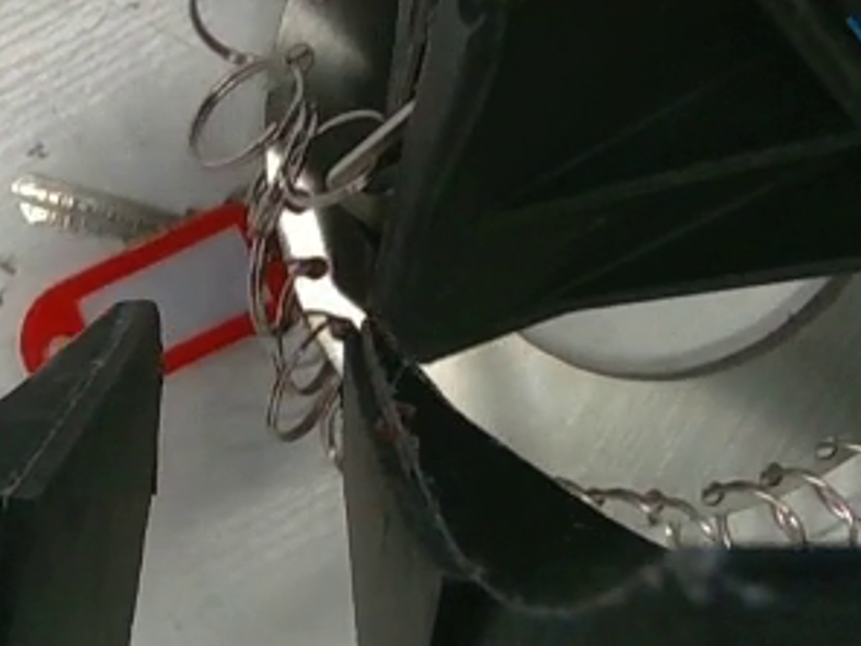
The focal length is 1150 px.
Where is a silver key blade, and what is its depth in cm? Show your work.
Position in the image: (53, 205)
Edge pixels: (13, 192), (156, 232)
Apparent size = sqrt((156 - 13)^2 + (232 - 192)^2) = 148 px
True size ≈ 2.4 cm
Distance from the camera = focal length * true size / apparent size = 1150 * 2.4 / 148 = 18.6 cm
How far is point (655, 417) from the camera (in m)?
0.207
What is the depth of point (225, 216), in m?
0.193
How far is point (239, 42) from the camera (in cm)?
19.2
